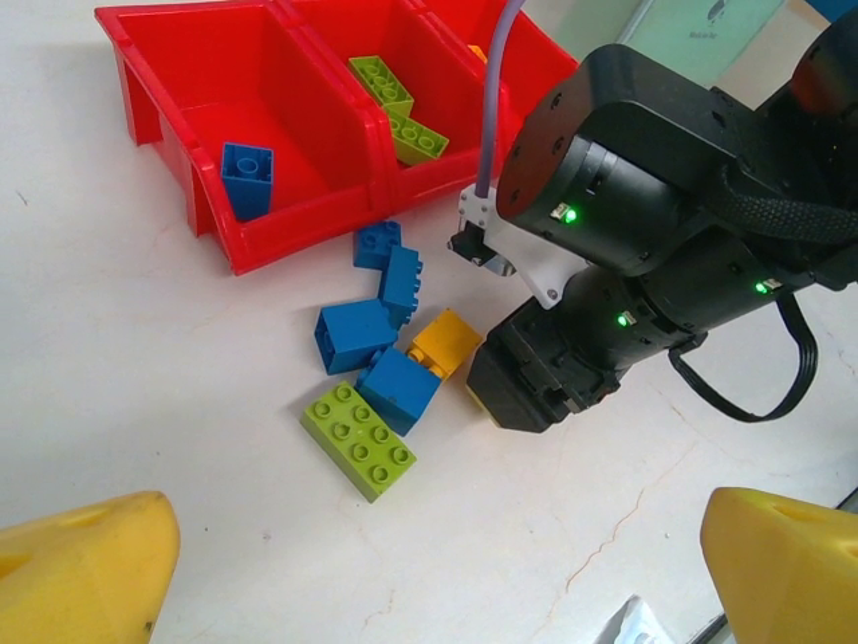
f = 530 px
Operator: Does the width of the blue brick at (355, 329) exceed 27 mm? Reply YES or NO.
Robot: YES
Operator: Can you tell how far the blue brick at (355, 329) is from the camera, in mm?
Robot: Roughly 316 mm.
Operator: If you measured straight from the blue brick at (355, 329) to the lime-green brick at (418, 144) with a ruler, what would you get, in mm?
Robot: I'd say 191 mm.
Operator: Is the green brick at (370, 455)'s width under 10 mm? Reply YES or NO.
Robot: NO
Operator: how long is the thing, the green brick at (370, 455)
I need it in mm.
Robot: I'd guess 62 mm.
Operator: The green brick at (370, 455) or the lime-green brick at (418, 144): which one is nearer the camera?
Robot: The green brick.
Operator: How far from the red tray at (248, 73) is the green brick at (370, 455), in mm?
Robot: I get 314 mm.
